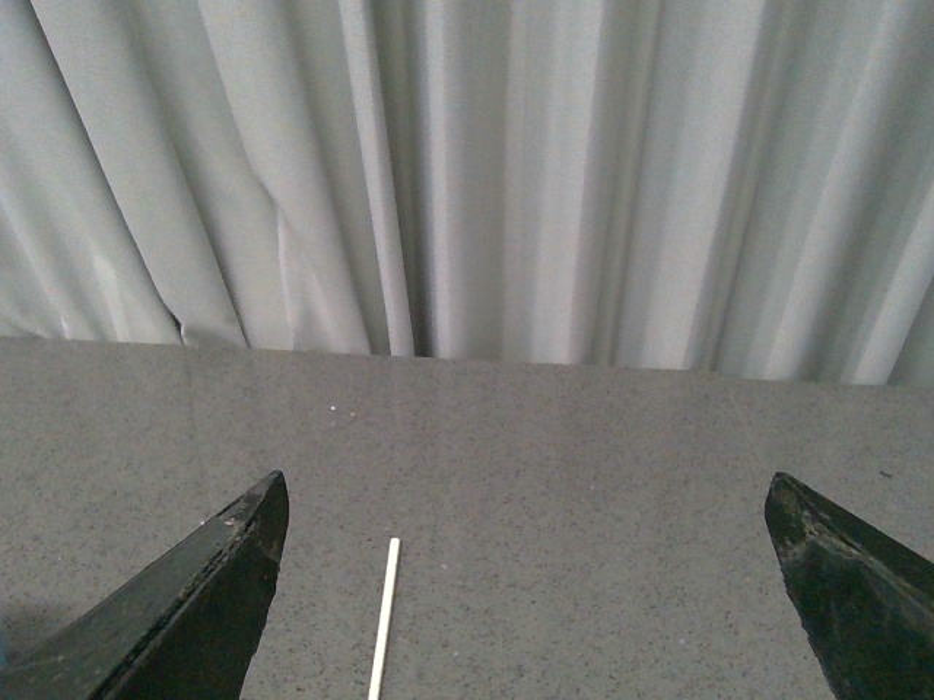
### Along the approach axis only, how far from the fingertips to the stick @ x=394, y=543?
About 245 millimetres, forward only.

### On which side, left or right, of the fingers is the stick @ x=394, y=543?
My answer: left.

